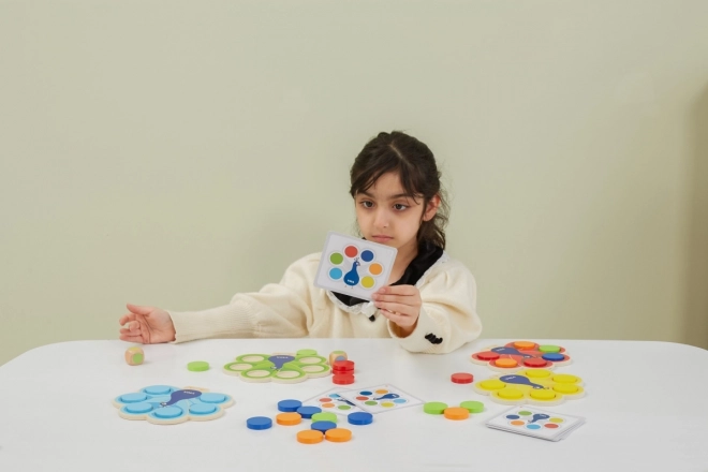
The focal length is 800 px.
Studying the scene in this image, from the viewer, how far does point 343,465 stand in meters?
0.95

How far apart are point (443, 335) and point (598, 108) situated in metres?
0.99

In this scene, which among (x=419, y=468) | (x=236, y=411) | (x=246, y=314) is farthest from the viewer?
(x=246, y=314)

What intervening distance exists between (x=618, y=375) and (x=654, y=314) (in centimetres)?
100

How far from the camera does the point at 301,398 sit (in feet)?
4.00

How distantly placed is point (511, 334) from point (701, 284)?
21.5 inches

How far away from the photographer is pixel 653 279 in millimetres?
2230

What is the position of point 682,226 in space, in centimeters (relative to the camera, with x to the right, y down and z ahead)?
(91, -3, 220)

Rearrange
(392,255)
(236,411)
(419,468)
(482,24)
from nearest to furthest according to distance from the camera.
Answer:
(419,468) → (236,411) → (392,255) → (482,24)

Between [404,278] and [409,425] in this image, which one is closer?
[409,425]

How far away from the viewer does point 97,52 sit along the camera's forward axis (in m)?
2.15

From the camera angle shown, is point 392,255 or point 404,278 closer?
point 392,255

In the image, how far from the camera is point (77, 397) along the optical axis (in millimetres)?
1225

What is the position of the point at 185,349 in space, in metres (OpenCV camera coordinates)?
(-0.33, 0.22, 1.53)

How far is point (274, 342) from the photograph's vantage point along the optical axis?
1577 millimetres

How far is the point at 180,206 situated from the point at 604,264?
119cm

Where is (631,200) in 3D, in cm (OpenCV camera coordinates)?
(77, -10, 220)

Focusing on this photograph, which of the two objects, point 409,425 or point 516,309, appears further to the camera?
point 516,309

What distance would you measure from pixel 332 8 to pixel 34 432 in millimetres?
1429

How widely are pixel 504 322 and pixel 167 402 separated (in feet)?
4.24

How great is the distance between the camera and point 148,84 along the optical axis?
2154 mm

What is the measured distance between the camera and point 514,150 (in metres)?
2.18

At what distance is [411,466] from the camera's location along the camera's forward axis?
0.95 metres
